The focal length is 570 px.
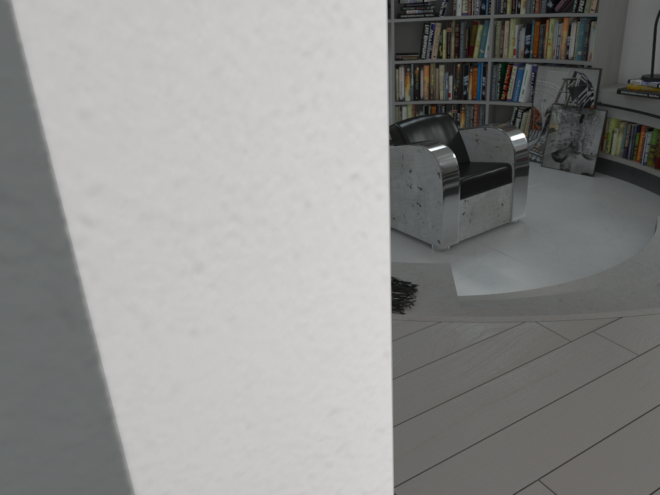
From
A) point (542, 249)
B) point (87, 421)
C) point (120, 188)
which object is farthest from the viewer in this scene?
point (542, 249)

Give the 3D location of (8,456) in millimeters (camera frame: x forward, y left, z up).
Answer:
(248, 140, -98)

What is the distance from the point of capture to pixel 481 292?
3112mm

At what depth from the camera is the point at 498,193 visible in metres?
3.75

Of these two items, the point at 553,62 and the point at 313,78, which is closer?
the point at 313,78

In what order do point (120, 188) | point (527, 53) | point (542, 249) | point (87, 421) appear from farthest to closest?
point (527, 53) → point (542, 249) → point (87, 421) → point (120, 188)

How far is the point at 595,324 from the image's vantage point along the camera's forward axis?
60.3 inches

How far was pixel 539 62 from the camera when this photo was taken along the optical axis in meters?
5.05

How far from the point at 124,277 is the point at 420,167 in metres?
3.37

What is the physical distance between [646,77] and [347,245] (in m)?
4.84

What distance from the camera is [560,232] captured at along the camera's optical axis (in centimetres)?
378

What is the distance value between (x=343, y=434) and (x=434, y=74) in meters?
5.53

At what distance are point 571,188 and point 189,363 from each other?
475cm

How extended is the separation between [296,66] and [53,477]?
22 centimetres

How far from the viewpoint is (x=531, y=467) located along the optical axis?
109 centimetres

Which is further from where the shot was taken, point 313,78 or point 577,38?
point 577,38

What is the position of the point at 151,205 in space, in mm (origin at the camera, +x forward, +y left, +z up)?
(245, 77, 10)

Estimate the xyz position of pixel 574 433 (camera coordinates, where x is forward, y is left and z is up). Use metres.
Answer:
(1.17, -0.50, -0.42)

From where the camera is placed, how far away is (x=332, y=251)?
0.30m

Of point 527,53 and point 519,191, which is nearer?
point 519,191

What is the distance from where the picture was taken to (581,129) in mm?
4821

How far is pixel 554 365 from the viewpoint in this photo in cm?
138

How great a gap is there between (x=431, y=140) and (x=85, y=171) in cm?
385
